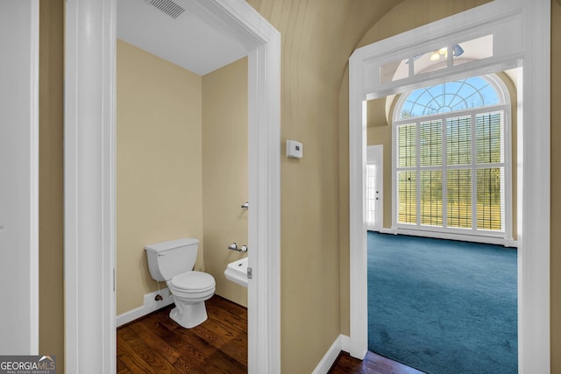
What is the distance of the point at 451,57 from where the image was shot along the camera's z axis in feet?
5.04

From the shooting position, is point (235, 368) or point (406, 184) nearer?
point (235, 368)

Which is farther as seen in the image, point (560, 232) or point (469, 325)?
point (469, 325)

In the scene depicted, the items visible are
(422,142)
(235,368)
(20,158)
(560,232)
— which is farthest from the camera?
(422,142)

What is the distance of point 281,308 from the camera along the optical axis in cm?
128

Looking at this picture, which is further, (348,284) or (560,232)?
(348,284)

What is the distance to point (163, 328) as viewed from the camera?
2121 mm

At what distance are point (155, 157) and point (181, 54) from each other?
3.40 ft

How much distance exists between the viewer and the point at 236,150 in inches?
99.0

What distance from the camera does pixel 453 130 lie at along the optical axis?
17.2 feet

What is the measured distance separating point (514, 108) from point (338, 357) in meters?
5.52

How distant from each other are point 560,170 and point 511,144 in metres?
4.54

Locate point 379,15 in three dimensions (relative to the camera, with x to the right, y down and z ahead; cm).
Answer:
(70, -123, 175)

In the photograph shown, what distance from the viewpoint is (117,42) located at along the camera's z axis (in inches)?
84.2

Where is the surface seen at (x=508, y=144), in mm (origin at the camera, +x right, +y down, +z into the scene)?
(4343, -817, 4656)

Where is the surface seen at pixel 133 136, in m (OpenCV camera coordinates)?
(-1.35, -0.47, 2.25)

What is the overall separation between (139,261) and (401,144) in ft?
19.1

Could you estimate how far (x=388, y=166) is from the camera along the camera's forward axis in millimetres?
6062

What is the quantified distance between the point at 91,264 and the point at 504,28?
219 cm

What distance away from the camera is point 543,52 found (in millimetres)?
1272

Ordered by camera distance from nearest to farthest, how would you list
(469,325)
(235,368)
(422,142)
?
(235,368) < (469,325) < (422,142)

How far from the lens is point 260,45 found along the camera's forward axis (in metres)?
1.16

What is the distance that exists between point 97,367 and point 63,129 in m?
0.59
